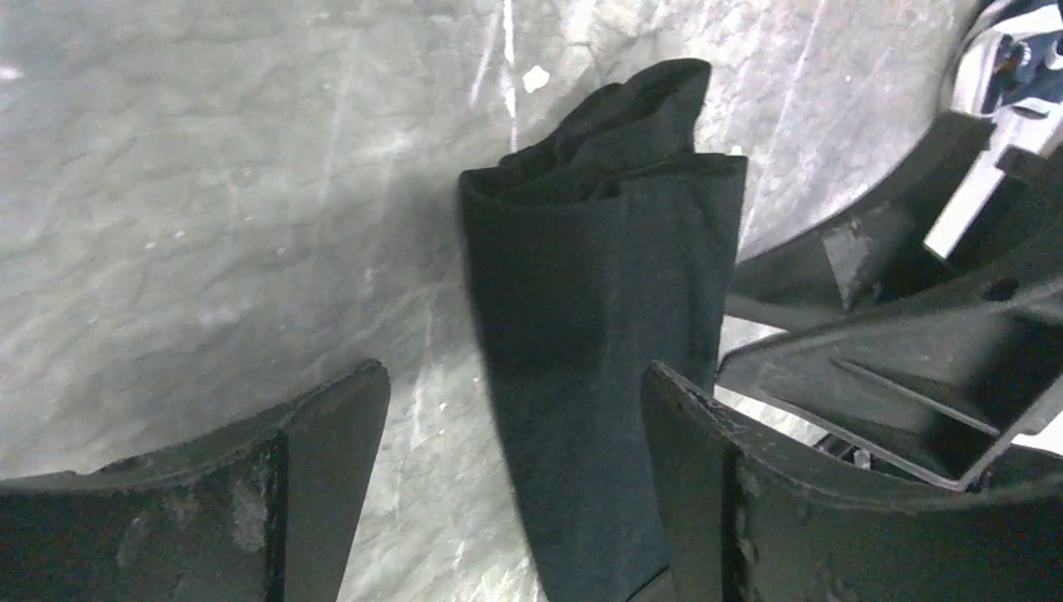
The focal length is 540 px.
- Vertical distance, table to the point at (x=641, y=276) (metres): 0.019
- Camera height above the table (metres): 0.133
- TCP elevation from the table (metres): 0.024
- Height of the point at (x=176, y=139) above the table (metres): 0.000
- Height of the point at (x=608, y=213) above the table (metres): 0.027
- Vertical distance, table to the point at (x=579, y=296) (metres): 0.022
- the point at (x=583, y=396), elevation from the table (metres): 0.016
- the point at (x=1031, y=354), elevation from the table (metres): 0.112
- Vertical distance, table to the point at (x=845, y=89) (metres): 0.000
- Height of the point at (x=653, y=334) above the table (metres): 0.019
